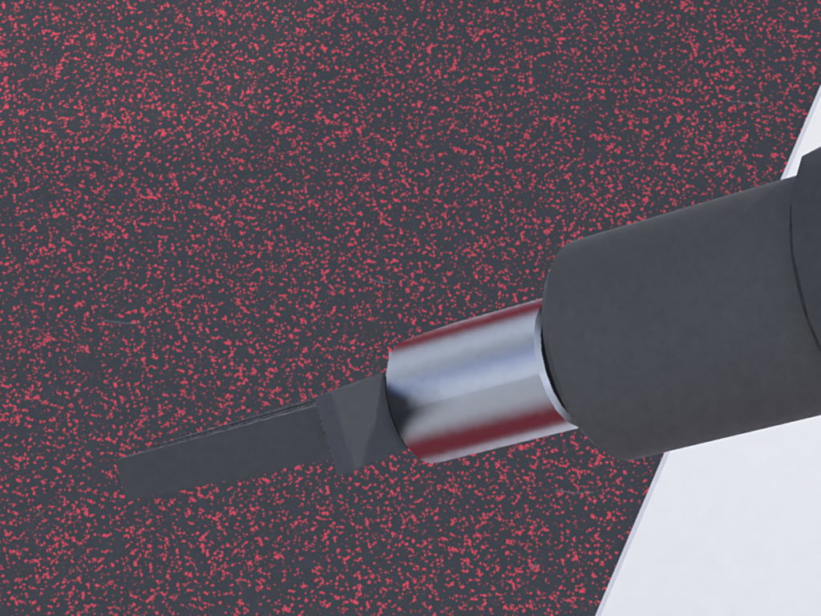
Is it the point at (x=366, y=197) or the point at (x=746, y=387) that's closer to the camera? point at (x=746, y=387)
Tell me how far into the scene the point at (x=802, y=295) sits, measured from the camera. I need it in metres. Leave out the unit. 0.58
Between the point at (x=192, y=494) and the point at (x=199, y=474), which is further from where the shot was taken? point at (x=192, y=494)
